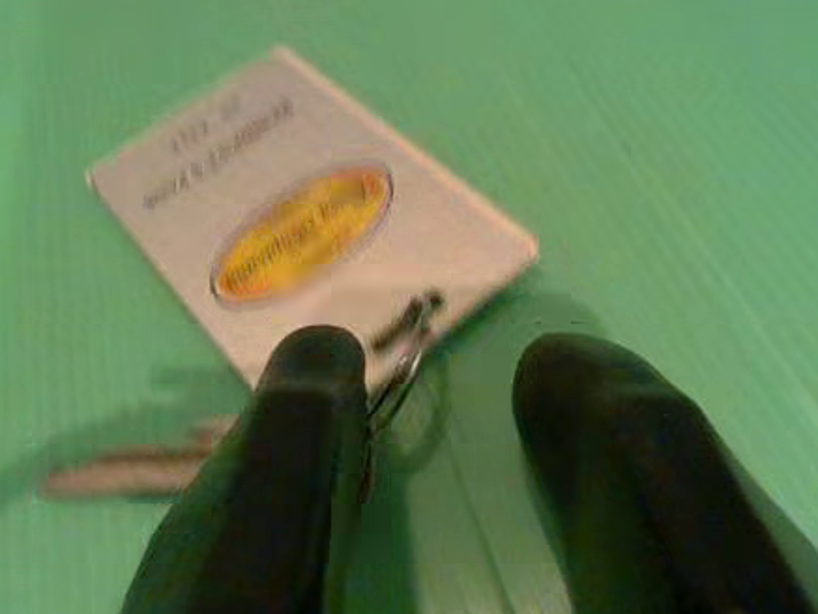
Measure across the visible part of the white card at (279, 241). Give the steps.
True size: about 5.3 cm
Edge pixels: (191, 312), (407, 141)
Size in the image = sqrt((407 - 191)^2 + (312 - 141)^2) = 275 px
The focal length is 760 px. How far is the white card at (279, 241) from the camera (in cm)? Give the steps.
Depth = focal length * true size / size in the image = 760 * 5.3 / 275 = 14.6 cm
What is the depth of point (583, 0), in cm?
18.9
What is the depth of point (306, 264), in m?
0.138
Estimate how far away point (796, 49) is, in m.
0.169
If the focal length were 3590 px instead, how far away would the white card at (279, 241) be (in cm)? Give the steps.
Depth = focal length * true size / size in the image = 3590 * 5.3 / 275 = 69.2 cm
